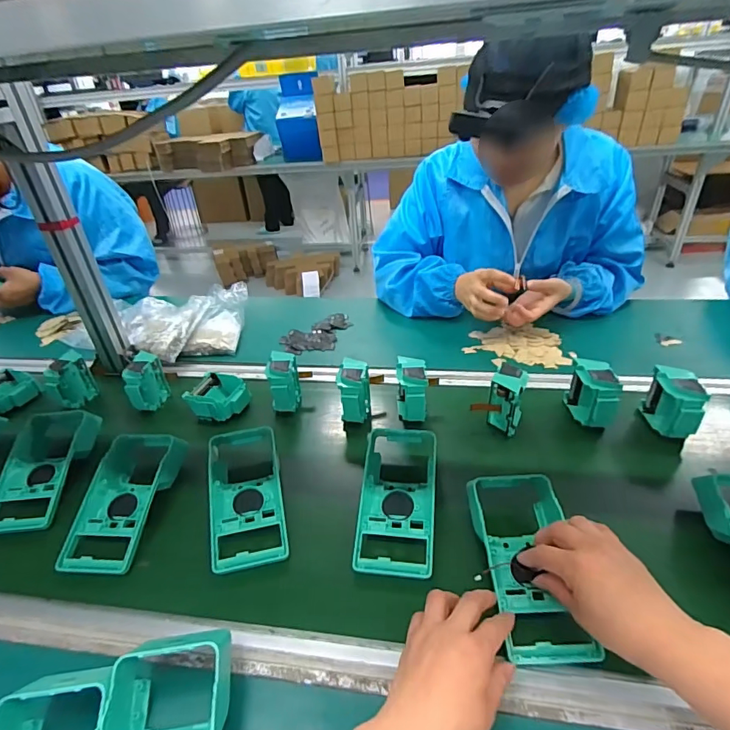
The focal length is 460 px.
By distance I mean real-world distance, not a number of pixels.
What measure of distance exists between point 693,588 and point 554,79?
26.29 inches

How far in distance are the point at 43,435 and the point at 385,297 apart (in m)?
0.673

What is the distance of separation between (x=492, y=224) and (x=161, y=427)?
72.3 cm

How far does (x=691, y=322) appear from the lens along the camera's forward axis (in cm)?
97.3

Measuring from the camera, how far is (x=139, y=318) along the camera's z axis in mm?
894

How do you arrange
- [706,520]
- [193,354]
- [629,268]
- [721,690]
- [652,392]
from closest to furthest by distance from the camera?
[721,690] → [706,520] → [652,392] → [193,354] → [629,268]

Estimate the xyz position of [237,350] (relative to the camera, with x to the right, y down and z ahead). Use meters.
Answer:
(-0.244, -0.025, 0.868)

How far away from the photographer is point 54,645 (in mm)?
410

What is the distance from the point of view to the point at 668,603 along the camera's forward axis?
33.2 cm

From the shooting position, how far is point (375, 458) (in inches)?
22.70

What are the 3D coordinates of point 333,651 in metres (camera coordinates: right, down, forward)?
(-0.028, 0.255, 0.392)

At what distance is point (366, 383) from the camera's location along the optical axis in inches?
26.20

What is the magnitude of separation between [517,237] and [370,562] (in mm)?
738

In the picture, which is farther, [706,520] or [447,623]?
[706,520]

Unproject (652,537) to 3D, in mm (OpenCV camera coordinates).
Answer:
(313, 189, 494)

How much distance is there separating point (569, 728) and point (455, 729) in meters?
0.120

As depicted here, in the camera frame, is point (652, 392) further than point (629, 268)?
No

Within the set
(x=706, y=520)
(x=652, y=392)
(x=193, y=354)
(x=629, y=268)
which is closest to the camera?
(x=706, y=520)

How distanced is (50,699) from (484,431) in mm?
539

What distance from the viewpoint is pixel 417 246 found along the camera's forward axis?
100.3 centimetres

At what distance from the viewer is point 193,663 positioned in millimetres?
391

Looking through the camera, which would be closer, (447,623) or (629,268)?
(447,623)

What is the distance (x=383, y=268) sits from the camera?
1.038 metres
